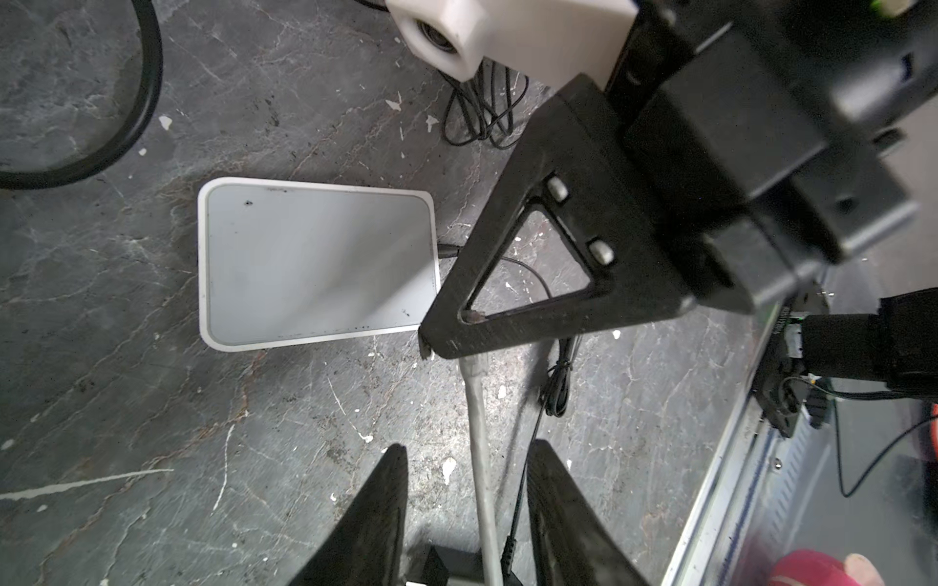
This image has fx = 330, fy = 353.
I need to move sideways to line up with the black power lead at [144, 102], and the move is 0.128 m left.
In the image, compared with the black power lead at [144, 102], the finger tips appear lower.
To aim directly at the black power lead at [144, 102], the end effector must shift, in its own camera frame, up.
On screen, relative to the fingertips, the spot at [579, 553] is lower.
